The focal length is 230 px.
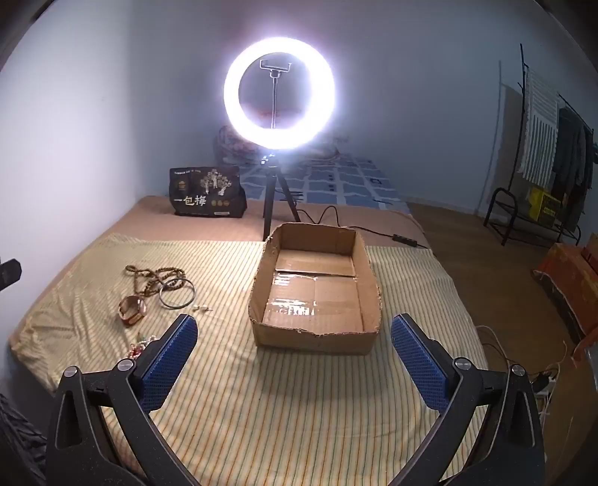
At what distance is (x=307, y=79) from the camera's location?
1.221 ft

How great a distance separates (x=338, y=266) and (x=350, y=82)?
1.540 meters

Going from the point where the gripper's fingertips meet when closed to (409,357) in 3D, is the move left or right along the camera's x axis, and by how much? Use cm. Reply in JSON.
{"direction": "right", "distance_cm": 4.9}

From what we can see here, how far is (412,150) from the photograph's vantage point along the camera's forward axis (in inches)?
59.72

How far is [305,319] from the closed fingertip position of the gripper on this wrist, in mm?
223

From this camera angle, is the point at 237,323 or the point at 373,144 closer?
the point at 237,323

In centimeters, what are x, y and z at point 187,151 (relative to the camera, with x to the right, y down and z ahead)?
(-52.8, -47.9, 97.8)

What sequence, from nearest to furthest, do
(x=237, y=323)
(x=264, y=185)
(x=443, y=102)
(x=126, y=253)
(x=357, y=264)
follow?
(x=237, y=323) < (x=357, y=264) < (x=126, y=253) < (x=264, y=185) < (x=443, y=102)

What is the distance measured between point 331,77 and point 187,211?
53.5 cm

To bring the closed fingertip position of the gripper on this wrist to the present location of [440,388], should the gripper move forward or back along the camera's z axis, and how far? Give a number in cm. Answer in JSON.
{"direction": "back", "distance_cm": 7.3}

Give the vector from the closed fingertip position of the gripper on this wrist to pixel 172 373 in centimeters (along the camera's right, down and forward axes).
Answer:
(-5.1, 1.4, -5.5)

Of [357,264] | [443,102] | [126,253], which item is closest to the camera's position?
[357,264]

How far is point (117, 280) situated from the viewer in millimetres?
384

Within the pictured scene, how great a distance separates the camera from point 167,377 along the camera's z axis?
0.229 ft

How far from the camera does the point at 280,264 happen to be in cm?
44.8

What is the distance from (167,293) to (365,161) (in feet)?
5.037

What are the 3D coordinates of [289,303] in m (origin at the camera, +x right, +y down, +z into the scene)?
(-0.007, 0.088, 0.367)

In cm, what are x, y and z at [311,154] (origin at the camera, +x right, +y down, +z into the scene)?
(9.4, -52.6, 121.8)

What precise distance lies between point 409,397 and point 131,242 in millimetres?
682

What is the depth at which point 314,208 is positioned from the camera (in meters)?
0.703

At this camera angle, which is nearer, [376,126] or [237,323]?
[237,323]

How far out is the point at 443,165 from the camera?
151.6 cm

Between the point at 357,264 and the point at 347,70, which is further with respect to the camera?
the point at 347,70

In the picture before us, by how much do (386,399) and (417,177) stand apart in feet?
5.988

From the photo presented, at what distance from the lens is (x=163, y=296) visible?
1.205 ft

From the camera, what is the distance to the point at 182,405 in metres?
0.212

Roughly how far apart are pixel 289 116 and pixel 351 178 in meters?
0.711
